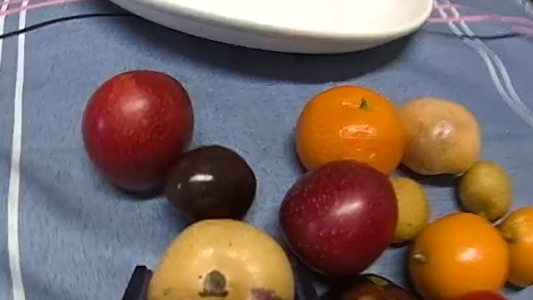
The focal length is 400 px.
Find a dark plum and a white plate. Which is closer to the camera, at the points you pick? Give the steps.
Dark plum: pixel (211, 181), depth ≈ 12.5 cm
White plate: pixel (252, 6), depth ≈ 22.2 cm
Compare the depths: 12.5 < 22.2
Answer: dark plum
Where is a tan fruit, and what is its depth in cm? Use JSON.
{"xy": [220, 288], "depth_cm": 9.9}
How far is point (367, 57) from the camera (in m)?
0.213
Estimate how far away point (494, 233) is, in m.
0.118
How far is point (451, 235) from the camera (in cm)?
11.9
